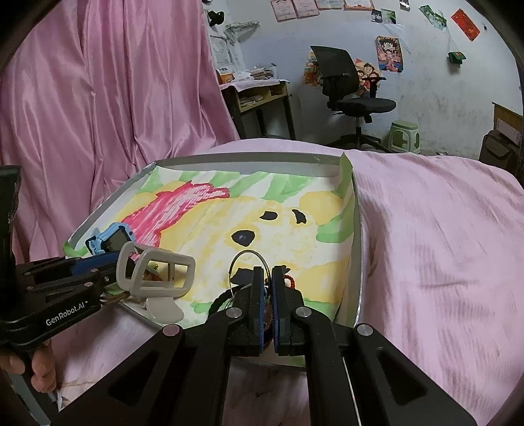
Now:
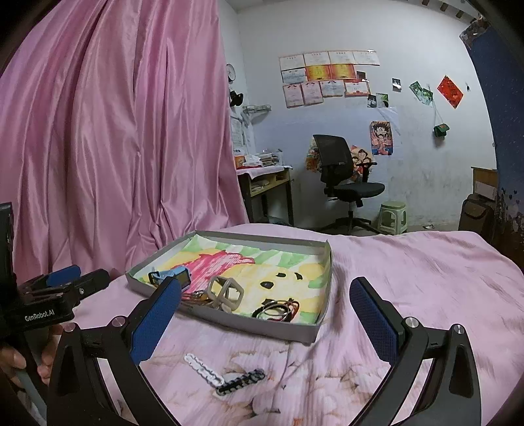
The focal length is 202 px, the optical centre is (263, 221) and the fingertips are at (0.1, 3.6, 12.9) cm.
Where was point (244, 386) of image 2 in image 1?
out of view
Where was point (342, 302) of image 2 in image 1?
[383, 274]
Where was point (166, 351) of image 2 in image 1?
[94, 373]
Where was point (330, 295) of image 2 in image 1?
[362, 259]
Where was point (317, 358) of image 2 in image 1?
out of view
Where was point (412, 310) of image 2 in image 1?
[482, 294]
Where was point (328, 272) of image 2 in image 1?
[353, 210]
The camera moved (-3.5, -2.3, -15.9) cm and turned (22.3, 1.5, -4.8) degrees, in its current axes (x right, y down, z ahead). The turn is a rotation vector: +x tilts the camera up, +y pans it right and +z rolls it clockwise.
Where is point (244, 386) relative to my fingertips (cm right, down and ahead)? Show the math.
Match in image 1: out of view, so can't triangulate
Depth by eye ≈ 15.5 cm
Right of the camera ≈ -2.0 cm
Down from the camera ≈ 17.0 cm
Offset = (right, down, depth) - fingertips = (-2.0, 17.0, 15.5) - (0.1, 3.6, 12.9) = (-2.1, 13.4, 2.6) cm
Between the fingers? no
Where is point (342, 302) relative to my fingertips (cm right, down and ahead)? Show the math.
Match in image 1: (383, 274)
Lens distortion: large, but it has little effect on this depth
Corrected for the turn = (383, 274) rotated by (-22.3, -1.5, 4.8) degrees = (392, 384)
Shift in y = 384 - 302 = 82 px
Pixels from centre = 384 - 221 = 163 px
Depth = (focal length · move down - pixels from centre · move ahead) / shift = (202 · (-2.3) - 163 · (-15.9)) / 82 = (-464.6 - (-2591.7)) / 82 = 2127.1 / 82 = 25.9 cm
Right of the camera ≈ 11.4 cm
Down from the camera ≈ 11.7 cm
Offset = (right, down, depth) - fingertips = (11.4, 11.7, 25.9) - (0.1, 3.6, 12.9) = (11.3, 8.1, 13.0) cm
Between the fingers? no
